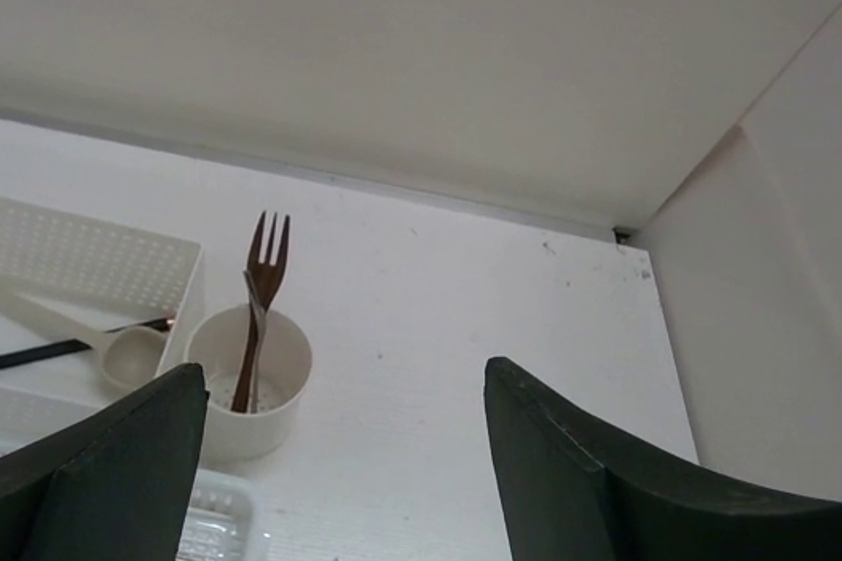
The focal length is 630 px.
1. Cropping away the upper part of the picture bit by bit, which of the spoon seen at [128, 353] or the fork seen at [265, 265] is the last to remain?
The spoon.
2. Which direction, right or left as seen by the camera, moves the spoon seen at [128, 353] horizontally farther from the fork seen at [265, 265]?
Left.
3. Suppose someone rolled the spoon seen at [128, 353] directly at the fork seen at [265, 265]. Would it head toward the right or left of the photo?
Right.
4. If a horizontal line sweeps down the photo from its top edge, which would it touch first, the fork seen at [265, 265] or the spoon seen at [128, 353]?
The fork.
